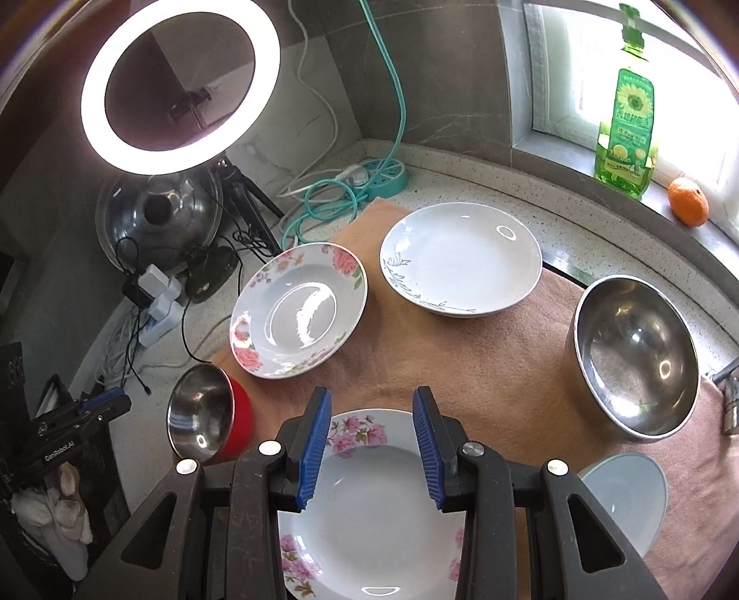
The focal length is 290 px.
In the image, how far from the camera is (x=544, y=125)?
346 millimetres

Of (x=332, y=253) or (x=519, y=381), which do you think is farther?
(x=332, y=253)

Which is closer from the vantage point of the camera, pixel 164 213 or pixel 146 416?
pixel 146 416

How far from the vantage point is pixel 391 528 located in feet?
0.607

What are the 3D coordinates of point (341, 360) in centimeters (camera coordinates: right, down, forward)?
(-3.1, 4.1, 29.3)

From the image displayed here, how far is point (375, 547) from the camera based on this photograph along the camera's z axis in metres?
0.180

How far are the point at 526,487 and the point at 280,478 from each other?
7.3 centimetres

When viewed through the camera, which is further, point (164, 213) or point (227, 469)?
point (164, 213)

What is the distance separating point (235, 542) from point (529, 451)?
0.230 meters

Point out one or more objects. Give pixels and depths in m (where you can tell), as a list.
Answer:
- ring light (93,106)
- pale blue bowl (633,494)
- green bottle (626,134)
- rose-rimmed plate (298,314): 0.334 m
- pink-blossom plate (369,513): 0.198 m
- orange (688,201)

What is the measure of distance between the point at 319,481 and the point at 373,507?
53 millimetres

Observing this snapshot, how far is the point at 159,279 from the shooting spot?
41.7cm

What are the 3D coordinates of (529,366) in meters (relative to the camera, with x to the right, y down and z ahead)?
(0.146, 0.042, 0.233)

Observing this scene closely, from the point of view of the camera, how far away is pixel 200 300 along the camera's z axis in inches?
18.60

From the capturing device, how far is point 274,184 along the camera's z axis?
0.493m

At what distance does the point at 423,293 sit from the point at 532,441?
18.4 cm

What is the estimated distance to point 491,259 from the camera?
0.307 m

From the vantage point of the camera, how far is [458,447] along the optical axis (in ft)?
0.267
